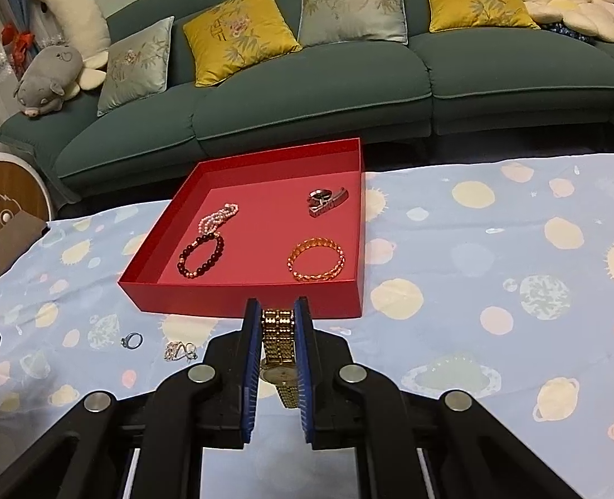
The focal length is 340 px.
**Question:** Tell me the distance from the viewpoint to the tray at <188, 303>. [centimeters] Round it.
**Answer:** 31

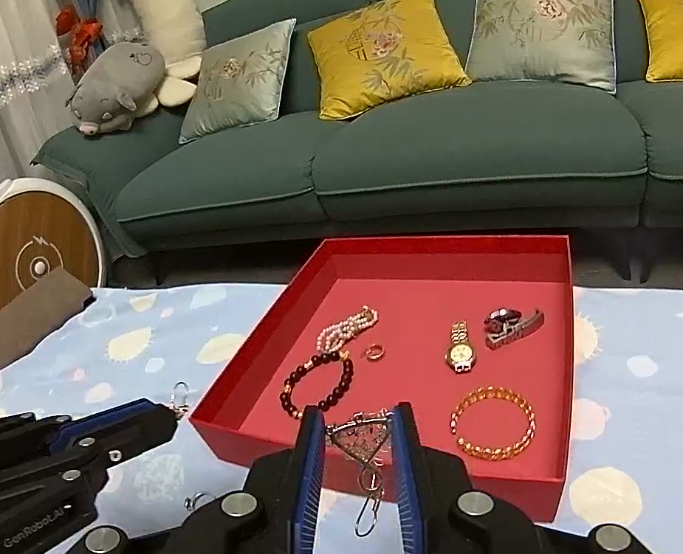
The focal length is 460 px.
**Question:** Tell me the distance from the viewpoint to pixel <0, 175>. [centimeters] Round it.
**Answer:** 126

